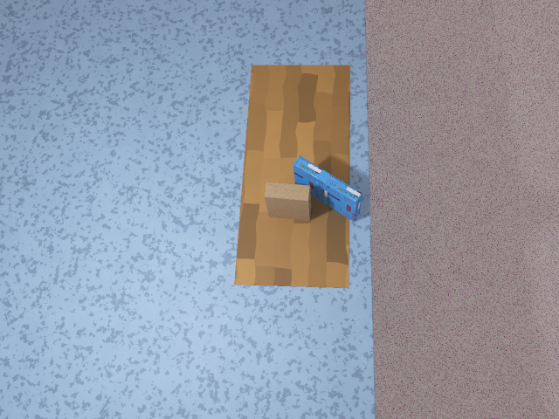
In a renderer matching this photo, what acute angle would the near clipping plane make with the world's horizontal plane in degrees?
About 22°
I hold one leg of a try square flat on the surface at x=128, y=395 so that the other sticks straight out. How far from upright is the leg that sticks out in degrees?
About 0°
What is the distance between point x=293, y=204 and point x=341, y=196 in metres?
About 0.085 m
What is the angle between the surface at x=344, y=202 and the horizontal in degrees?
About 90°
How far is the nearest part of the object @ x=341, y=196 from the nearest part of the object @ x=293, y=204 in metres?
About 0.019 m
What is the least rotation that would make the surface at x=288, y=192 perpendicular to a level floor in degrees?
About 90°
